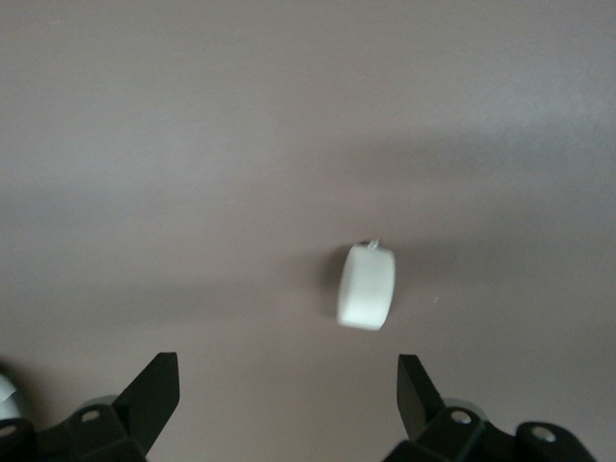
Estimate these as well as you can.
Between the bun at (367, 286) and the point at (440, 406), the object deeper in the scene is the bun at (367, 286).
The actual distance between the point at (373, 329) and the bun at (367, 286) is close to 0.06 meters.
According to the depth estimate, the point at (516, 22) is 0.27 meters from the camera.
